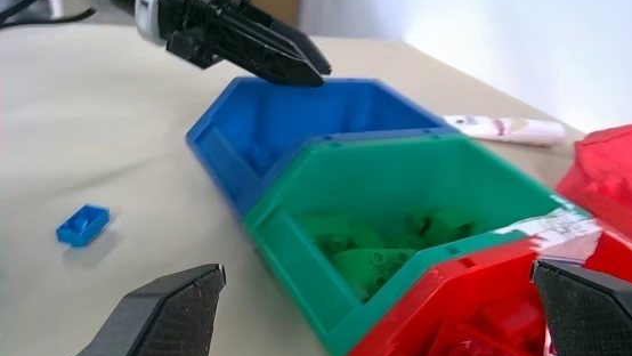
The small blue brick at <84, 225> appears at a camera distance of 27.5 cm.
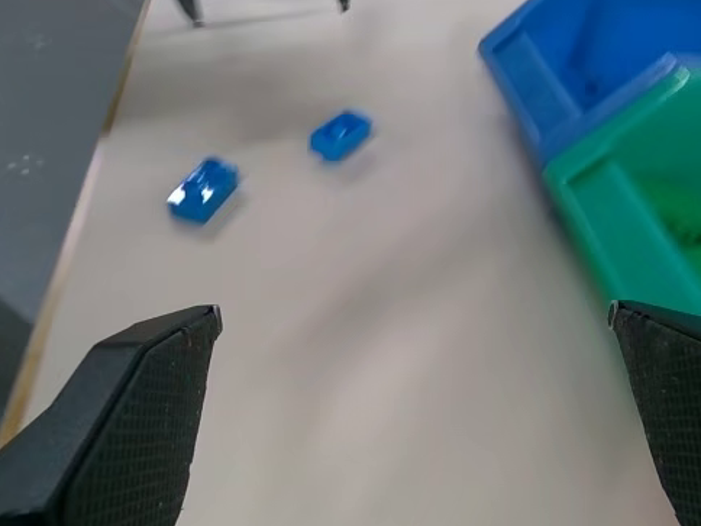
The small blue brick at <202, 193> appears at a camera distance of 22.9 cm.
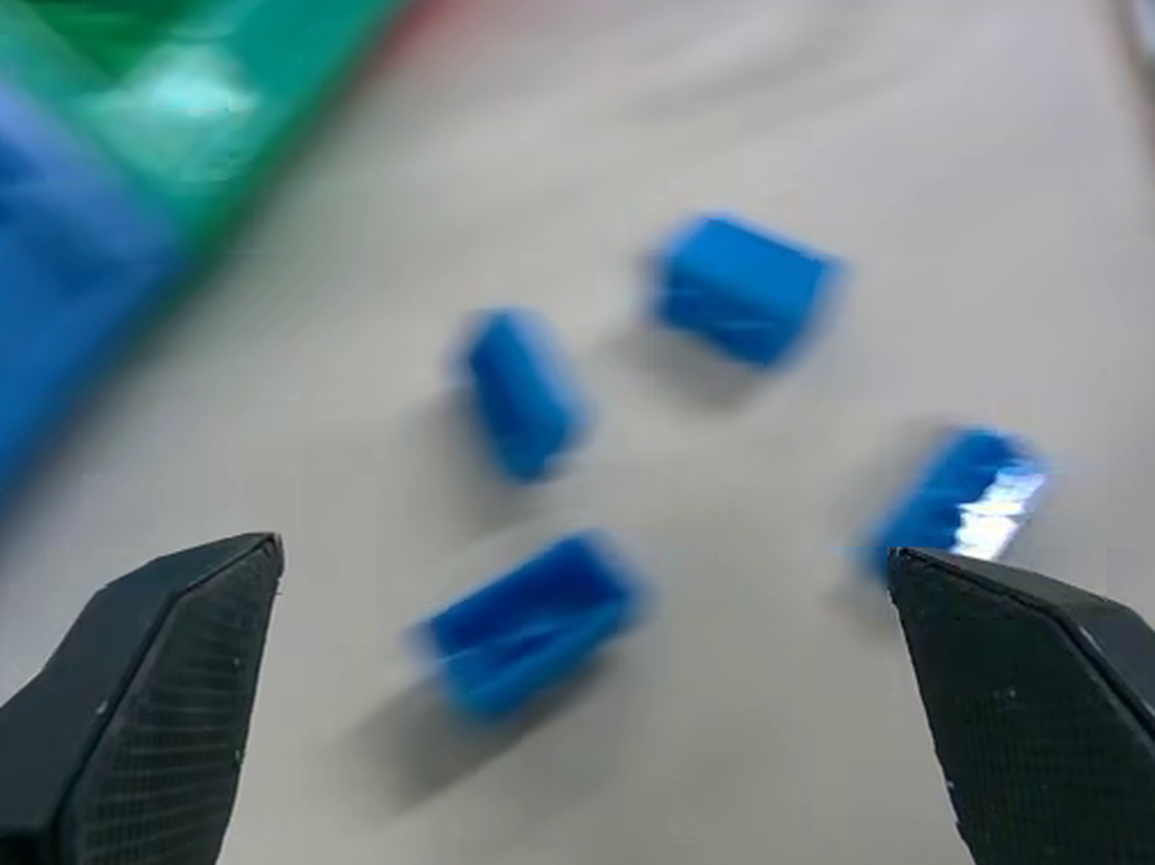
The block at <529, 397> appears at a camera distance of 16.9 cm.
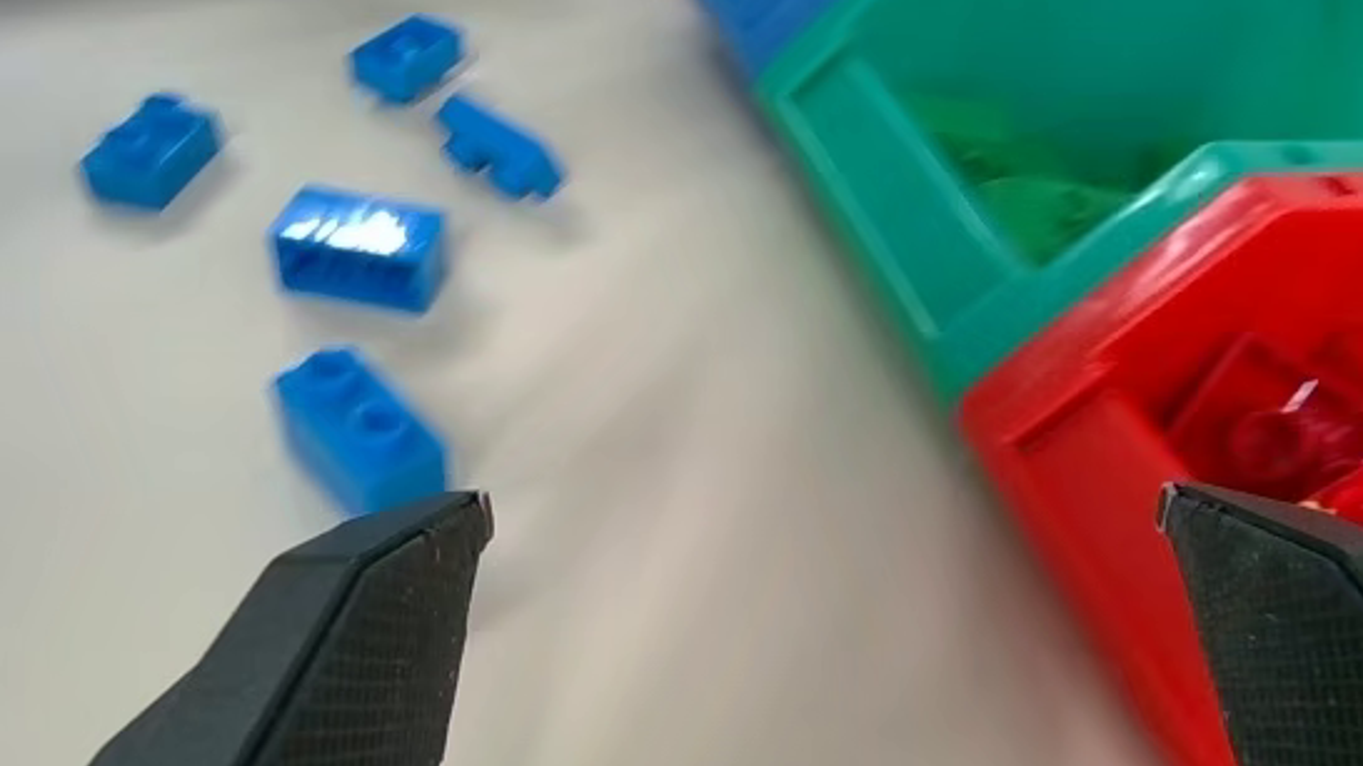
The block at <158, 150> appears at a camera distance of 22.1 cm.
